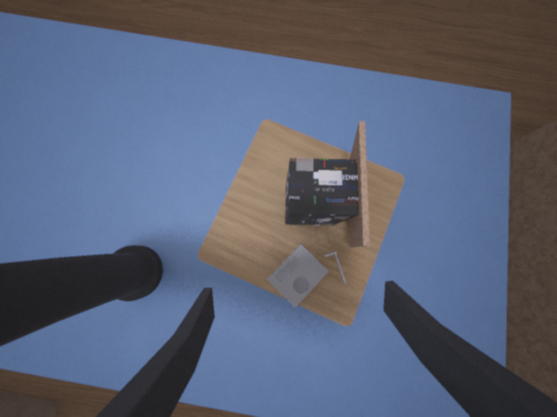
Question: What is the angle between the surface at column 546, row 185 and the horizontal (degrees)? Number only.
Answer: 90

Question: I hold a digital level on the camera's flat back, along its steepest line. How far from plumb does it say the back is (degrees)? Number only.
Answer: 81

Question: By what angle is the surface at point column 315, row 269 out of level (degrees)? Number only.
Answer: 0

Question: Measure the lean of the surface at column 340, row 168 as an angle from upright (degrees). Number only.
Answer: 90

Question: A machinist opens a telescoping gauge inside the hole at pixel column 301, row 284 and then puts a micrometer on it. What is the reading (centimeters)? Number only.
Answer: 2.6

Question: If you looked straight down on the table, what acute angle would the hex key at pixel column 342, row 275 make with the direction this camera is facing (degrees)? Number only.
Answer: 20

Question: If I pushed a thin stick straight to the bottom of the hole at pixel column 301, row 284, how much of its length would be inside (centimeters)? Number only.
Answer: 0.7

